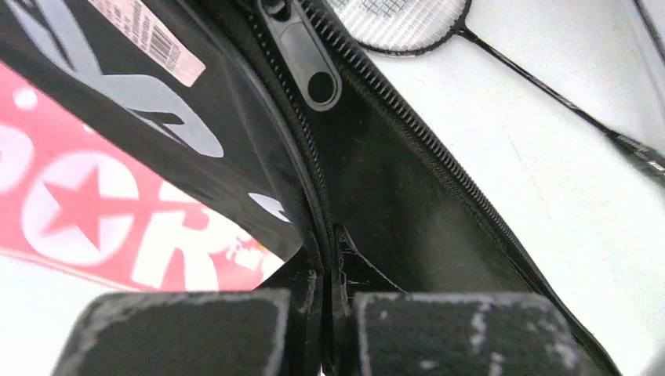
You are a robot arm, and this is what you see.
Input: Between the spot at (214, 269) and the spot at (486, 52), which is at greater depth?
Output: It would be the spot at (486, 52).
Input: Please compare the spot at (497, 358) and the spot at (591, 196) and say which is nearer to the camera.
Output: The spot at (497, 358).
Input: How far apart are the spot at (591, 196) and the spot at (214, 269) in real space, point to point in m?
Output: Roughly 0.42 meters.
Input: What's the as-the-crow-flies distance from the spot at (486, 52) to the spot at (648, 188) in m?
Output: About 0.25 meters.
Input: The spot at (648, 188) — depth in m?
Output: Maybe 0.39 meters.
